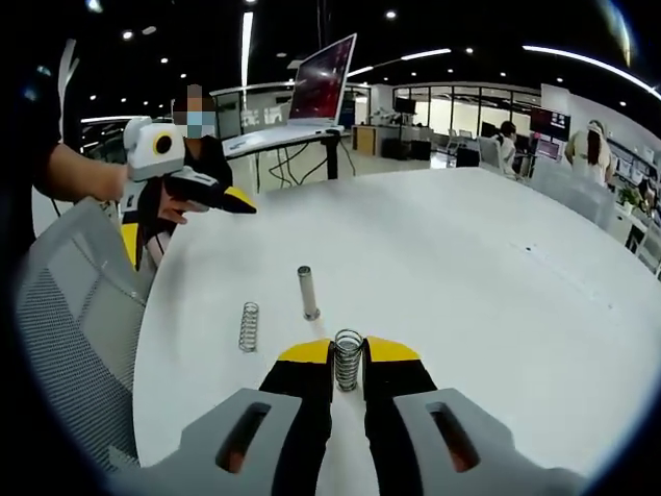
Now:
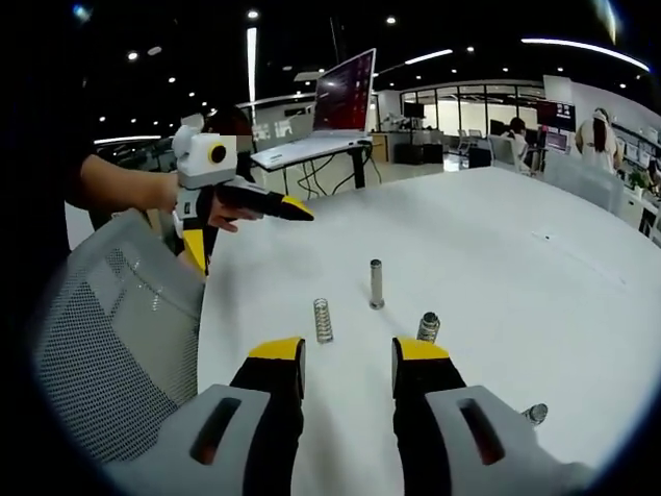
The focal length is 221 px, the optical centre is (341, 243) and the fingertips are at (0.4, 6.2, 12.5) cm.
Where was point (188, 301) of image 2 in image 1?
[140, 291]
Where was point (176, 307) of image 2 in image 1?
[130, 296]
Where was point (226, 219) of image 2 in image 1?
[177, 211]
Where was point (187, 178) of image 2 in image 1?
[134, 170]
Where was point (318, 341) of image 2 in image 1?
[240, 349]
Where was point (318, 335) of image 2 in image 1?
[240, 342]
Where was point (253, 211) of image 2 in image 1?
[199, 203]
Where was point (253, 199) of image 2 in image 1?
[198, 191]
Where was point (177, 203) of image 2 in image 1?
[122, 196]
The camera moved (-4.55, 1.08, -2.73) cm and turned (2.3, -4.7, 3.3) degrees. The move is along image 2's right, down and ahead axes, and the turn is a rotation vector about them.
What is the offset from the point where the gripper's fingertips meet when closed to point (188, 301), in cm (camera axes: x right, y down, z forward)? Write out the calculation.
In image 1: (140, 291)
Lens distortion: too large to triangulate
Estimated depth ≈ 25.2 cm
Right of the camera ≈ -21.7 cm
Down from the camera ≈ 8.3 cm
From the fingertips = (right, down, depth) - fingertips = (-21.7, 8.3, 25.2) - (0.4, 6.2, 12.5) = (-22.1, 2.1, 12.7) cm
Between the fingers? no
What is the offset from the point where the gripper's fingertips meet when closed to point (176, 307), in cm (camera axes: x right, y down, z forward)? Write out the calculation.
In image 1: (130, 296)
Lens distortion: too large to triangulate
Estimated depth ≈ 22.2 cm
Right of the camera ≈ -21.7 cm
Down from the camera ≈ 8.5 cm
From the fingertips = (right, down, depth) - fingertips = (-21.7, 8.5, 22.2) - (0.4, 6.2, 12.5) = (-22.1, 2.3, 9.7) cm
Between the fingers? no
